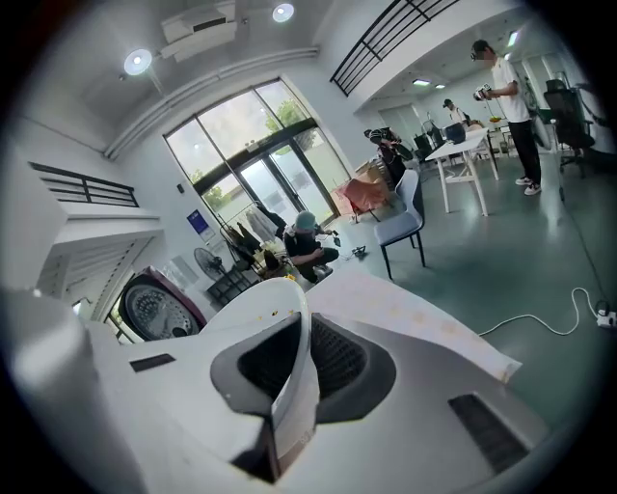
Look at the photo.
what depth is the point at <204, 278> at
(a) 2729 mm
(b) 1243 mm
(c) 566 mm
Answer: a
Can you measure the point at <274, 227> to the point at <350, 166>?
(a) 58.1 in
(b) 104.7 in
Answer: b
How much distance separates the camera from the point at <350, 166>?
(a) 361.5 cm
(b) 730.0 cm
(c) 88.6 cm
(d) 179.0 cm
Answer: a
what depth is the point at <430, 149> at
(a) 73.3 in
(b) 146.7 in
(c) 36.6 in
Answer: b
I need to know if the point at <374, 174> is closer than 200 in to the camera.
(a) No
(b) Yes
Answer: b
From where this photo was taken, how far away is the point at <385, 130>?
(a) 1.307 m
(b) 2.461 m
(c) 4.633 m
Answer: b
